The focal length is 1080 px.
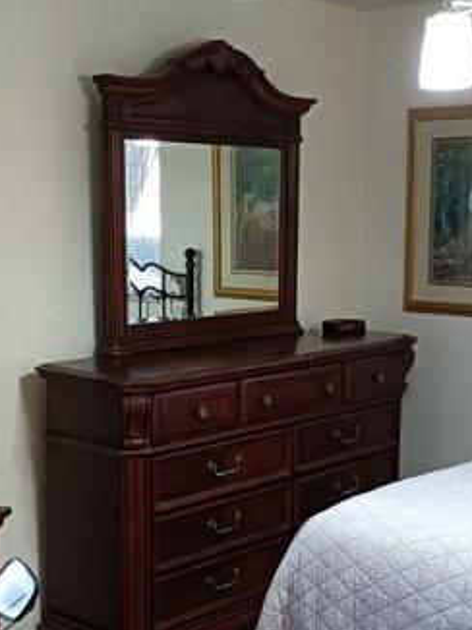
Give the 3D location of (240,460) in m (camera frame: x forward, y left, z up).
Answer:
(3.72, -0.02, -0.51)

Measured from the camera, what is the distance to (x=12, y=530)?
142 inches

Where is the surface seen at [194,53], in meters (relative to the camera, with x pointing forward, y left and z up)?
(3.92, 0.15, 0.93)

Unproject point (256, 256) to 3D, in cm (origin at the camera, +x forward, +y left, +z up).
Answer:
(433, -8, 23)

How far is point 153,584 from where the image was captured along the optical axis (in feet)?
11.3

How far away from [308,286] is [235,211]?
65 centimetres

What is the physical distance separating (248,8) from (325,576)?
98.6 inches

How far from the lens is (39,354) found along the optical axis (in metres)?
3.68

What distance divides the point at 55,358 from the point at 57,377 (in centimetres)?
17

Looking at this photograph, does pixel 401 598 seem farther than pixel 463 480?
No

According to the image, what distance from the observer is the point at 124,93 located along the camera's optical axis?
3.74m

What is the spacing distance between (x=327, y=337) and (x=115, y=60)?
140 cm

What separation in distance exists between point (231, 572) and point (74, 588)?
1.78ft

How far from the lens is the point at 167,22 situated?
401 cm

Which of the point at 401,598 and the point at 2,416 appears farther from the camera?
the point at 2,416

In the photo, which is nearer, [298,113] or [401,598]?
[401,598]

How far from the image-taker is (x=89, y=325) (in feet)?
12.6

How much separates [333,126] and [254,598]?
2.12m

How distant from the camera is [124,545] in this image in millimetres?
3393

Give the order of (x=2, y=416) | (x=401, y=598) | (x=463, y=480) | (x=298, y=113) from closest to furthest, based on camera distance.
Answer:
(x=401, y=598), (x=463, y=480), (x=2, y=416), (x=298, y=113)

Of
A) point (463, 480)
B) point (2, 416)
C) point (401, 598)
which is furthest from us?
point (2, 416)

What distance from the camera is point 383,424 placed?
4.37 m

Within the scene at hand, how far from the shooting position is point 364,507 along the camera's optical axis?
9.11 feet
